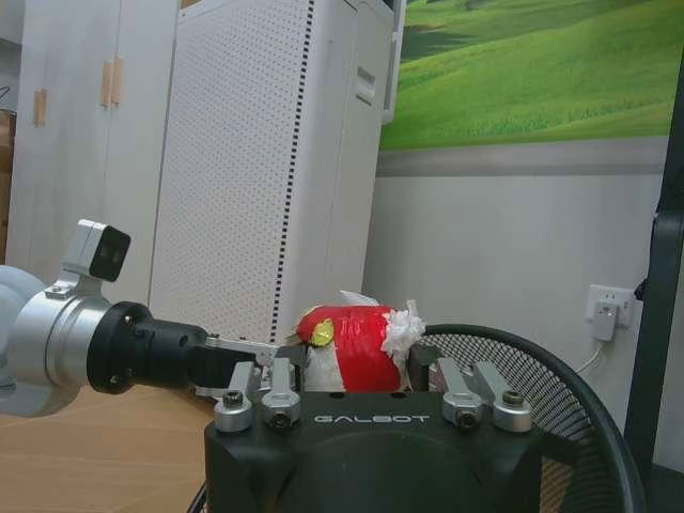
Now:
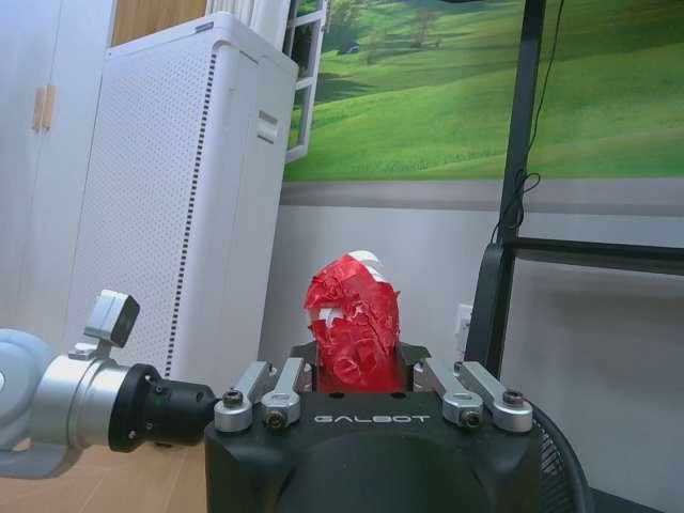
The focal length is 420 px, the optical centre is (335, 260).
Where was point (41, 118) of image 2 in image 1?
[109, 93]
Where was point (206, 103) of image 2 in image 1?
[305, 58]
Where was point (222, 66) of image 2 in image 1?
[322, 14]
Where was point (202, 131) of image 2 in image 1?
[301, 92]
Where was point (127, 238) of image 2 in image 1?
[215, 217]
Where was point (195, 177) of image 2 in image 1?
[294, 145]
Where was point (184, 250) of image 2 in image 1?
[284, 228]
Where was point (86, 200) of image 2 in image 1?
[164, 177]
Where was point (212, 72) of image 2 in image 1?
[310, 21]
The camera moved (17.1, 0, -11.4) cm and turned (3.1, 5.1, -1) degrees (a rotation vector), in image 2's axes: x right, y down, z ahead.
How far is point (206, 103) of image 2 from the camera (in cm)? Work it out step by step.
Match in image 1: (305, 58)
Lens distortion: small
Without the rotation = (305, 58) rotated by (-3.1, -5.1, 1) degrees = (272, 83)
Parallax in x = 272 − 206 = 66 px
Pixels from centre = 272 − 335 = -63 px
Depth = (focal length × move right − pixels from centre × move ahead) / parallax = (420 × 17.1 − (-63) × (-11.4)) / 66 = (7182 − 718.2) / 66 = 6463.8 / 66 = 97.9 cm
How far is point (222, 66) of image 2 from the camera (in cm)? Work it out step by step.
Match in image 1: (322, 14)
Lens distortion: small
Without the rotation = (322, 14) rotated by (-3.1, -5.1, 1) degrees = (289, 42)
Parallax in x = 289 − 222 = 67 px
Pixels from centre = 289 − 335 = -46 px
Depth = (focal length × move right − pixels from centre × move ahead) / parallax = (420 × 17.1 − (-46) × (-11.4)) / 67 = (7182 − 524.4) / 67 = 6657.6 / 67 = 99.4 cm
